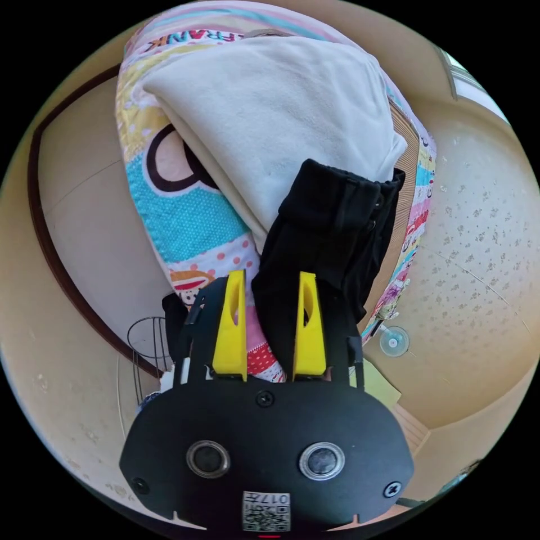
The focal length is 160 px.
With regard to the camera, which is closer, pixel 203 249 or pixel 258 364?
pixel 203 249

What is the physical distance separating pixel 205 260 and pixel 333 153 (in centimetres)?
24.5

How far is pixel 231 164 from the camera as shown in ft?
0.46

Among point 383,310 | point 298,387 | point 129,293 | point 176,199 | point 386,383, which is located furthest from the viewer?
point 386,383

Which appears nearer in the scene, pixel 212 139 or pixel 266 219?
pixel 212 139

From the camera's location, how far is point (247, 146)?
13.2cm

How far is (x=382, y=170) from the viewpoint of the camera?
232mm

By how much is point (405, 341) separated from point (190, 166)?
2428 millimetres

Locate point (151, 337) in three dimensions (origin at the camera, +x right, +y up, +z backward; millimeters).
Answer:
(-1027, -524, -1065)

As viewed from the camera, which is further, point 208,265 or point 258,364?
point 258,364

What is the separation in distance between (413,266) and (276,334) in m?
1.95

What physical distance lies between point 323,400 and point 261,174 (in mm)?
198

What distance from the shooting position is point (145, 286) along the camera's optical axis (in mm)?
868

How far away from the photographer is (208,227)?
0.20m

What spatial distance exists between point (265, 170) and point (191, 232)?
12.4cm

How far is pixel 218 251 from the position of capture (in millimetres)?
227

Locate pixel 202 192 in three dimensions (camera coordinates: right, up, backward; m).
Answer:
(-0.087, 0.104, -0.171)

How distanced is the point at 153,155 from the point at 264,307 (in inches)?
12.26

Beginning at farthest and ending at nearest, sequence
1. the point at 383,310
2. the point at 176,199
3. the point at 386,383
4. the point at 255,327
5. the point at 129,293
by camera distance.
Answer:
the point at 386,383, the point at 383,310, the point at 129,293, the point at 255,327, the point at 176,199

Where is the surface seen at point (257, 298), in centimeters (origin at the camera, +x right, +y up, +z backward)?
(-2.8, -4.5, -30.5)

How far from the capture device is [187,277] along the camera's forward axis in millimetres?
228

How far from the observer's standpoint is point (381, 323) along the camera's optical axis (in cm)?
180.9

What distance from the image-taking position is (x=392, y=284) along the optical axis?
4.279ft
